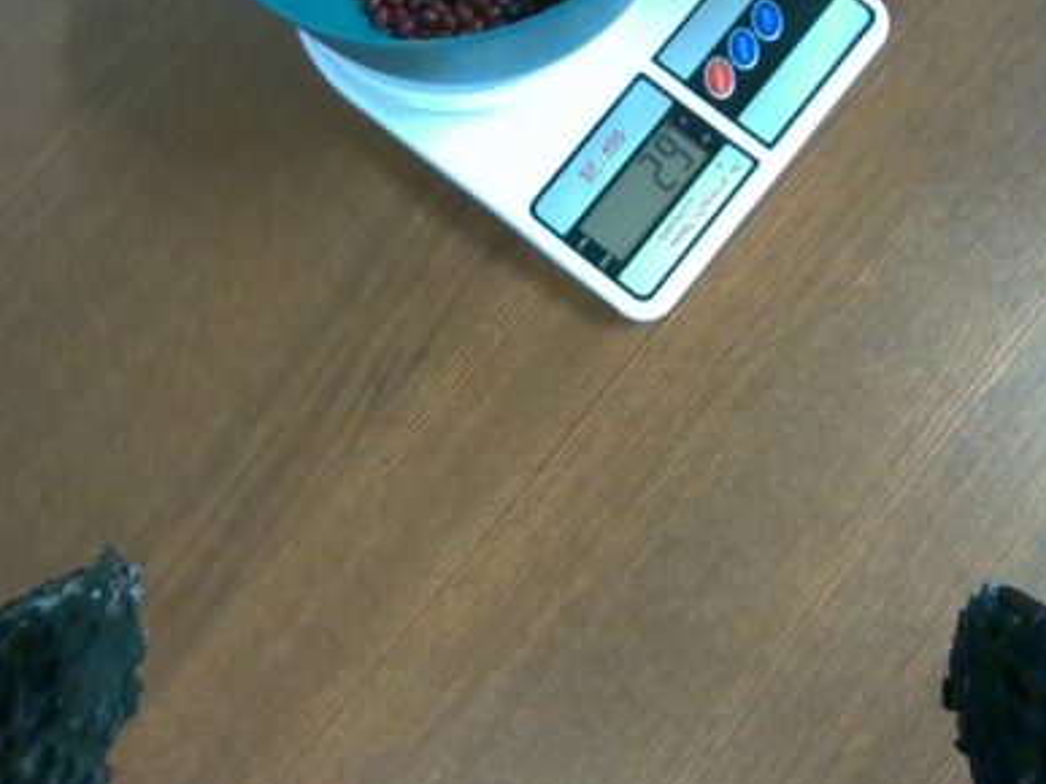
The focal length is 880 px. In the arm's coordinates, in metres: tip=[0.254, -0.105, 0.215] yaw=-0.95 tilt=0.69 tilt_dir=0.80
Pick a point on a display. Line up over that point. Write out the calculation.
Display: at (658, 174)
Going straight down, the gripper lands at: (650, 551)
Gap right in the image ≈ 0.006 m
Gap up in the image ≈ 0.134 m
Image right, in the arm's axes = (cos(yaw), sin(yaw)) = (cos(-0.95), sin(-0.95)) = (0.582, -0.813)
Image up, in the arm's axes = (-sin(yaw), cos(yaw)) = (0.813, 0.582)
Move = gap right * image right + gap up * image up = 0.006 * (0.582, -0.813) + 0.134 * (0.813, 0.582) = (0.112, 0.073) m
Target = tip + move = (0.254, -0.105) + (0.112, 0.073) = (0.366, -0.032) m
Distance to move = sqrt(0.112^2 + 0.073^2) = 0.134 m
Lined up to begin with (within 0.02 m)? 0.134 >= 0.02, so no
